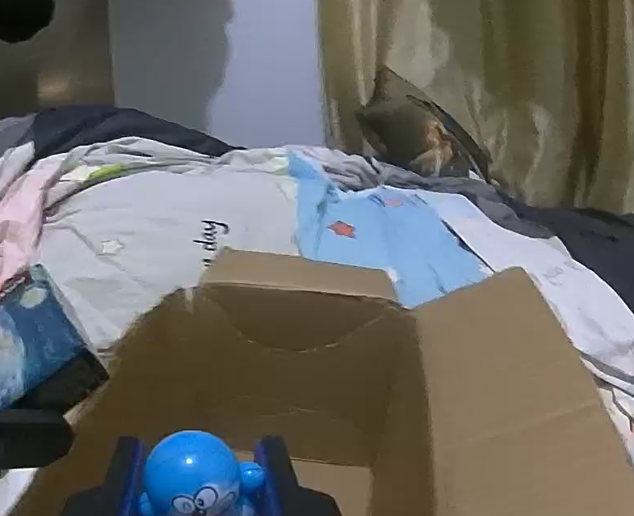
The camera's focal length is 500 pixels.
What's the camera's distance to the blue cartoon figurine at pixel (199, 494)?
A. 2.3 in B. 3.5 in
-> B
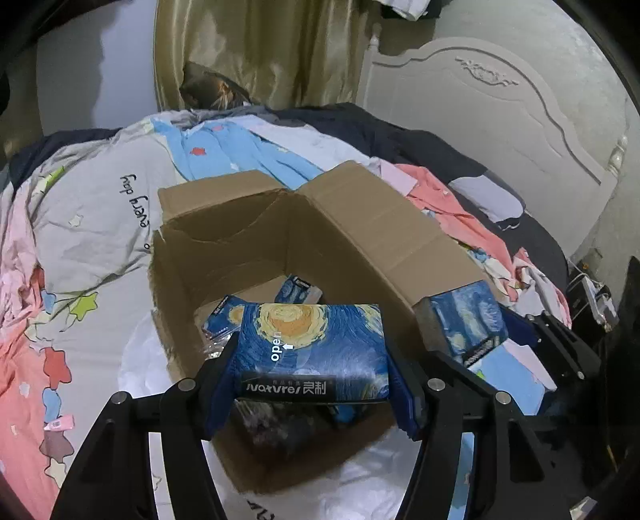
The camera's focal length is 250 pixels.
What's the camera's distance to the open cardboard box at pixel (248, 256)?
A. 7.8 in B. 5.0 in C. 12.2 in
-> C
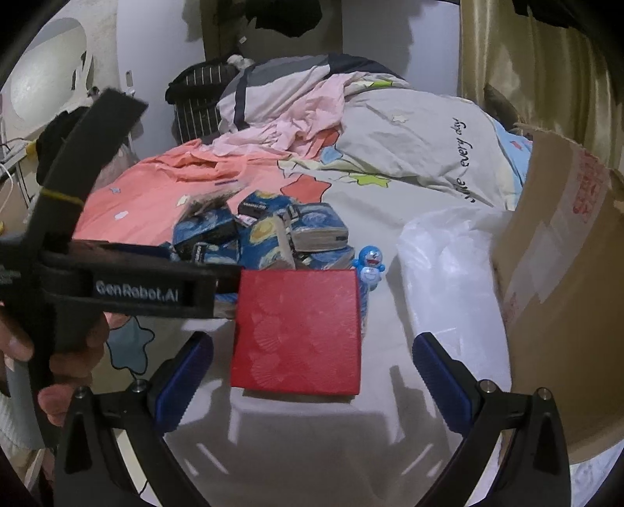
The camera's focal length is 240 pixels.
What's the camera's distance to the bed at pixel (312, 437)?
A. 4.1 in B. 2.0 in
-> A
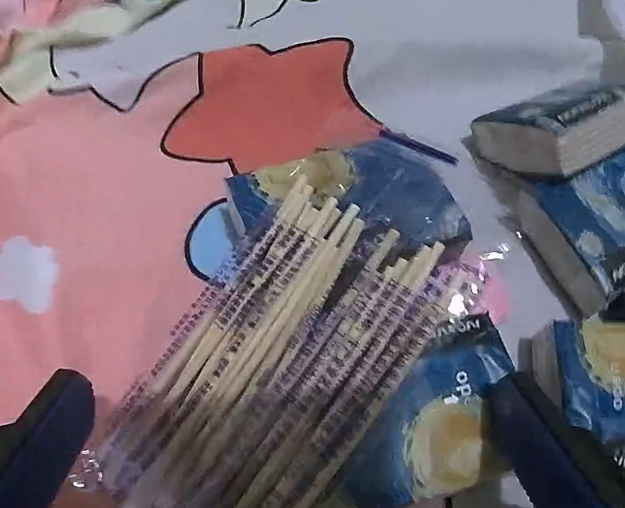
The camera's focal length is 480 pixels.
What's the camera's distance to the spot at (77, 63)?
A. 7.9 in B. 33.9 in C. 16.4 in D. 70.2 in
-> A
